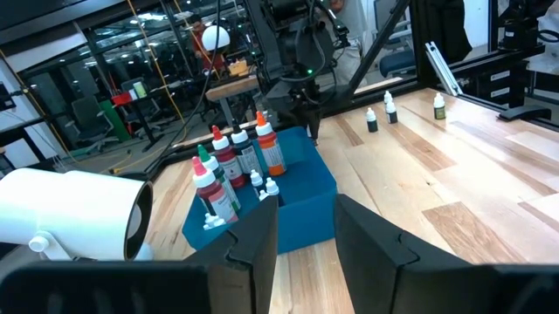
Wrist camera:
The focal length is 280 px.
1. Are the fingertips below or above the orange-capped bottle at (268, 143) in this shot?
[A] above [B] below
[B] below
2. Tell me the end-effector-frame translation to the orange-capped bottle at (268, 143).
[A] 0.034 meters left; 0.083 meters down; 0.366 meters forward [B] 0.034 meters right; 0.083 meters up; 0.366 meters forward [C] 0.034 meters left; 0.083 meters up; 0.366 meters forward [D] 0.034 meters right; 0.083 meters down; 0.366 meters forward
[A] 0.034 meters left; 0.083 meters down; 0.366 meters forward
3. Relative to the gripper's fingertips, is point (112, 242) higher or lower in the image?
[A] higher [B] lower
[B] lower
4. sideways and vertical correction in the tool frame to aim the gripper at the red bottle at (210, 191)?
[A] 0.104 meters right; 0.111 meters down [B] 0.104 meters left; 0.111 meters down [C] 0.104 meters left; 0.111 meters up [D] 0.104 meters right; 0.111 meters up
[B] 0.104 meters left; 0.111 meters down
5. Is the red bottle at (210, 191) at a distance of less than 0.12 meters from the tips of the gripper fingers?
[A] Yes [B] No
[B] No
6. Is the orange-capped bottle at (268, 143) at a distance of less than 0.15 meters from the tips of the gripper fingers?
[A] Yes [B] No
[B] No
